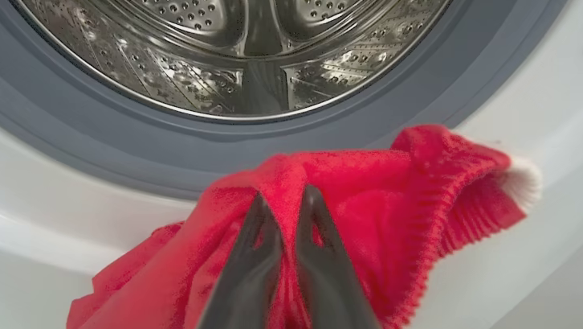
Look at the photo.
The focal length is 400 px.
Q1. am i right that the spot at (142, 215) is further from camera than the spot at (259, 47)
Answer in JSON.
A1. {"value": false}

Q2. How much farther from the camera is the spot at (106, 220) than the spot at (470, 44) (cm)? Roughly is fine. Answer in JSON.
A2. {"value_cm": 7}

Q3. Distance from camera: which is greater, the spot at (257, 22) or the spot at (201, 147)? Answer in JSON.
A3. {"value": "spot at (257, 22)"}

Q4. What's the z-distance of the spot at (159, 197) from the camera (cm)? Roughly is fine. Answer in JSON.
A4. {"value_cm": 26}

